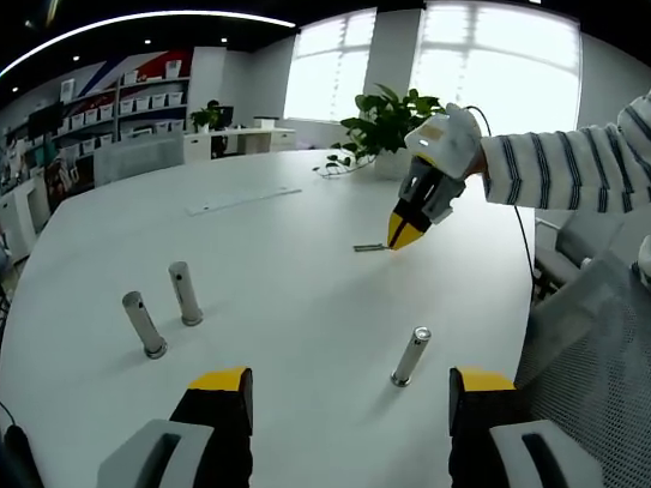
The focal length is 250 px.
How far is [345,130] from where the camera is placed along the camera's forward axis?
10.100 ft

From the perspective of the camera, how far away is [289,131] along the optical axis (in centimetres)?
306.3

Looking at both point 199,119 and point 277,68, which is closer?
point 199,119

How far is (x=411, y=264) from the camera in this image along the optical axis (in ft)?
1.22

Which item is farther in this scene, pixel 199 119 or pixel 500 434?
pixel 199 119

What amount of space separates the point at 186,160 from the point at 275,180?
2329mm

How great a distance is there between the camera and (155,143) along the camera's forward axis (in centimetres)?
82.6

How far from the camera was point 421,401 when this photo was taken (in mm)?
173

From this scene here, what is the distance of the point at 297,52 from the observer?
3.30m

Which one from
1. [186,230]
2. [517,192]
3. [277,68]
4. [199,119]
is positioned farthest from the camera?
[277,68]

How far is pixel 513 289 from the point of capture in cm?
33.3

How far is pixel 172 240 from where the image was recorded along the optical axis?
36.9cm

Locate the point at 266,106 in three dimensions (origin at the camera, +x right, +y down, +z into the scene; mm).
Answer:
(-1112, -2524, 4071)

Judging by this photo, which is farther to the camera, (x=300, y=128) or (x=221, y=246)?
(x=300, y=128)

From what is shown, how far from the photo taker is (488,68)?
160.8 cm

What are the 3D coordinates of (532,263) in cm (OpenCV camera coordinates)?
(46.8, 3.6, 43.3)

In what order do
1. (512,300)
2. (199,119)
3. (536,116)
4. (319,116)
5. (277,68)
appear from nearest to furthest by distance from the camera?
(512,300), (536,116), (199,119), (319,116), (277,68)

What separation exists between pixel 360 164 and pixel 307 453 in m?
1.00

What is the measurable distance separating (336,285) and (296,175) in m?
0.57

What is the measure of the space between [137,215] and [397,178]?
832 mm

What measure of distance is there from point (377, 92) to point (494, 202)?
2.84 m

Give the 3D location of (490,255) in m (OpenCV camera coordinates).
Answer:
(0.332, 0.020, 0.432)

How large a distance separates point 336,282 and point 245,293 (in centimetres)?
11.3
